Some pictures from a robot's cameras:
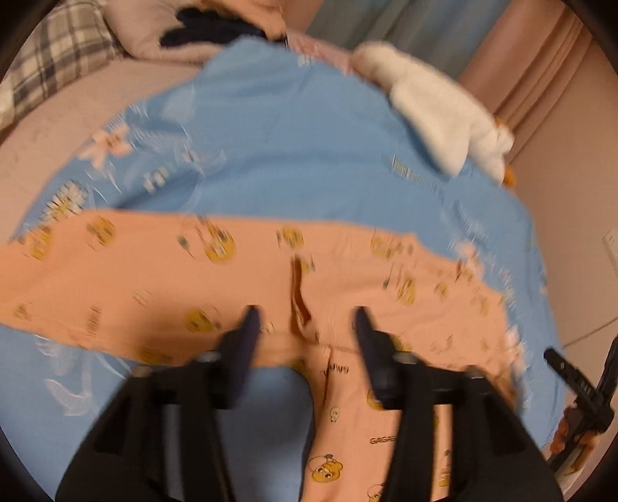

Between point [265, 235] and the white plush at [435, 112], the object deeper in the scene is the white plush at [435, 112].
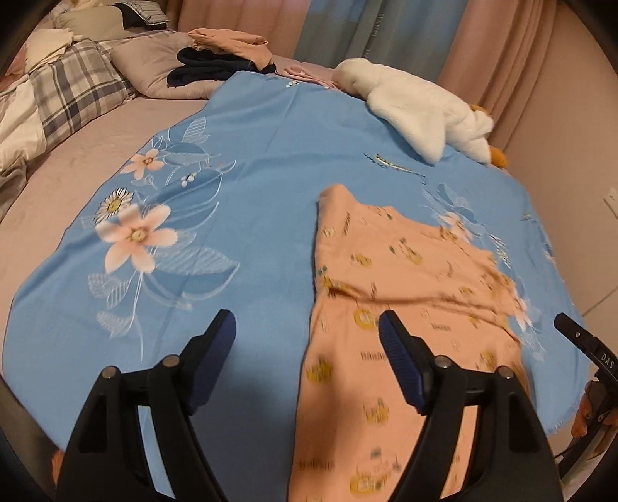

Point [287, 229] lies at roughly 282 mm from the camera.
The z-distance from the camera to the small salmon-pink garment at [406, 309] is 246 mm.
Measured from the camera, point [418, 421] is 161 mm away.
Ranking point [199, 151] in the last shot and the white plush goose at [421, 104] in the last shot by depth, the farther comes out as the white plush goose at [421, 104] in the last shot.
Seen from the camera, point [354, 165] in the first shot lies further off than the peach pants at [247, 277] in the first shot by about 152 mm.
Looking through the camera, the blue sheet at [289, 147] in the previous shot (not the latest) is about 279 mm away.
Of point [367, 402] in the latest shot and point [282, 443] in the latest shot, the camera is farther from point [367, 402] in the latest shot.
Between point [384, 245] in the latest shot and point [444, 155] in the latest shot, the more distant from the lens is point [444, 155] in the latest shot.
